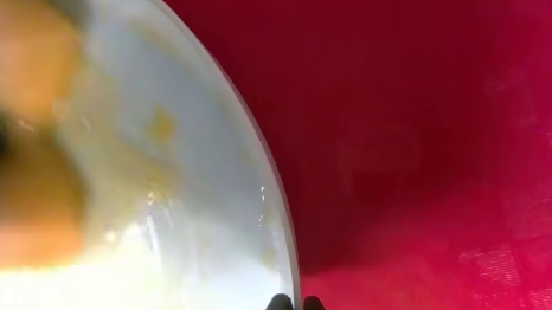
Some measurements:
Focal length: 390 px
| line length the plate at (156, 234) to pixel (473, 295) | 9 centimetres. |
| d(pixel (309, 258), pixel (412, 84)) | 5 centimetres. |
